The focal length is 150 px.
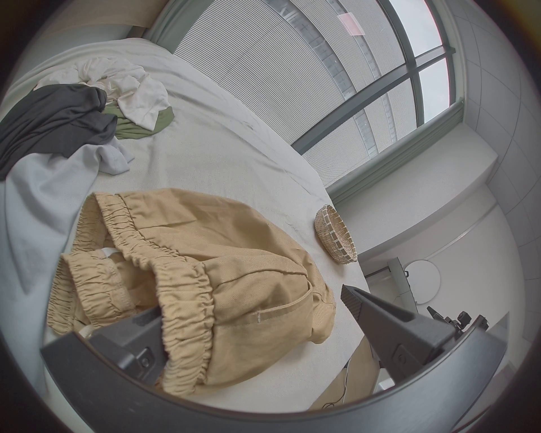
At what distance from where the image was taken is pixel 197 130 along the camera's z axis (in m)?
0.324

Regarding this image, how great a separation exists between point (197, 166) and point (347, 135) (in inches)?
60.07

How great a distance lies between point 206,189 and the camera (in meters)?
0.262

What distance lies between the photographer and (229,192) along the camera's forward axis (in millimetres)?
308

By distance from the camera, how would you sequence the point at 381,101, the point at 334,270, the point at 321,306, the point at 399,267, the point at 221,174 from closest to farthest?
1. the point at 321,306
2. the point at 221,174
3. the point at 334,270
4. the point at 381,101
5. the point at 399,267

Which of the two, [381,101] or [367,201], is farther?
[367,201]

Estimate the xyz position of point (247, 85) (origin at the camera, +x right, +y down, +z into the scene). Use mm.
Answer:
(-171, -986, 860)

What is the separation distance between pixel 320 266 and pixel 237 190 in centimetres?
33.8

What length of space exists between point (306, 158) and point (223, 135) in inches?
47.68

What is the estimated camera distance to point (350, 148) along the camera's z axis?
54.41 inches

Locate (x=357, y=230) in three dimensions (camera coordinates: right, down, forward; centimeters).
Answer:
(115.7, 18.6, 174.4)

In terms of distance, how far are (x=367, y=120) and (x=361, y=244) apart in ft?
4.736

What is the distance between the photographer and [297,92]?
96.7 cm

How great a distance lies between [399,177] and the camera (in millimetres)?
1483

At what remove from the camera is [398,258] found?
170.7cm

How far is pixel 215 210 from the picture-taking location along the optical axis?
0.203 m

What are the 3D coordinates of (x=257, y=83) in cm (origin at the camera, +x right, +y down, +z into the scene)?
(-9.7, -101.1, 86.0)

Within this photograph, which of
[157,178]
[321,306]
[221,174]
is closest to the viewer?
[157,178]

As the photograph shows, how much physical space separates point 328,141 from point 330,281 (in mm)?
1346

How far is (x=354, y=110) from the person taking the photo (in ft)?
3.363

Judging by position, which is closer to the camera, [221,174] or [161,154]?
[161,154]

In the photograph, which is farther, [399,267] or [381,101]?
[399,267]

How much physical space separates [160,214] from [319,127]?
1490 mm
